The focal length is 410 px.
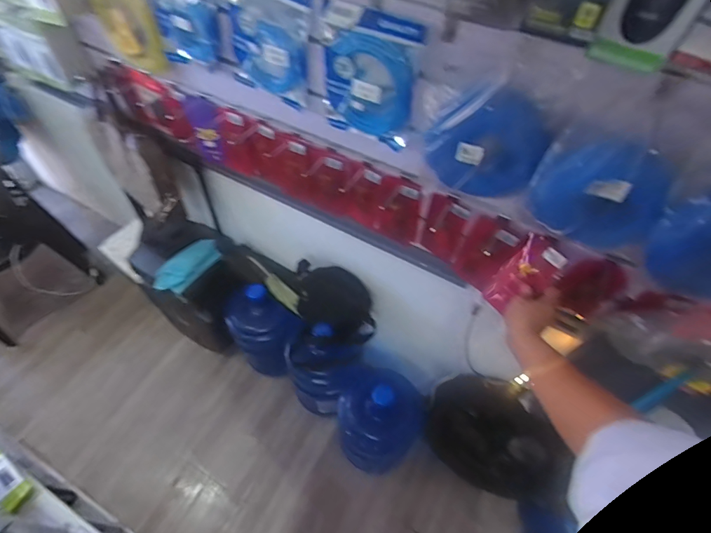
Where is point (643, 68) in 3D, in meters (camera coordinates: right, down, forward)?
(0.333, -0.229, 0.479)

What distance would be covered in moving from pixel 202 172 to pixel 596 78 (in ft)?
3.38

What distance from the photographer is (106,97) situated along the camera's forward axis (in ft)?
3.54

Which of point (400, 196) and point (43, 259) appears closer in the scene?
point (400, 196)

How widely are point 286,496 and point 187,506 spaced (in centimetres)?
32.2

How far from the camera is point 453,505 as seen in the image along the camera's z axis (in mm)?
1369

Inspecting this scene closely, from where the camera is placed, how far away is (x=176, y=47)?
882 millimetres

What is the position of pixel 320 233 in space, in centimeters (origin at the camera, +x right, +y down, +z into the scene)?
(-9.6, -9.2, 114.0)

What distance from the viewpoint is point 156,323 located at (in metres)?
1.99

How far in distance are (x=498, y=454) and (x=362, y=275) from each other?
746mm

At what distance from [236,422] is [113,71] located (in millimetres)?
1166

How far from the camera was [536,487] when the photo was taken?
4.320ft

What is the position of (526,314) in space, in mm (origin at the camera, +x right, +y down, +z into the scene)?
(288, 81, 694)

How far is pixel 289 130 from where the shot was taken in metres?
0.91

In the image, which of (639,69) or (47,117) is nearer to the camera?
(639,69)

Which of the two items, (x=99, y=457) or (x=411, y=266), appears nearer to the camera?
(x=411, y=266)

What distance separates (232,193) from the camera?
122.2 centimetres

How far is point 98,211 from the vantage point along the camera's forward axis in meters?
2.04

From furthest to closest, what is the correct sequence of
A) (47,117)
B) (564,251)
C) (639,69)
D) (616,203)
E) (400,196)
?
(47,117), (400,196), (564,251), (616,203), (639,69)

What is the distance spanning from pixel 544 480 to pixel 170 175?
1461 millimetres

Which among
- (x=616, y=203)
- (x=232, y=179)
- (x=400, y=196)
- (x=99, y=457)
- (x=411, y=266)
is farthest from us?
(x=99, y=457)

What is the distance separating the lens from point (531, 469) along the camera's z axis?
131.4 cm

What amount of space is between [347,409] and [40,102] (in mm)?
1551
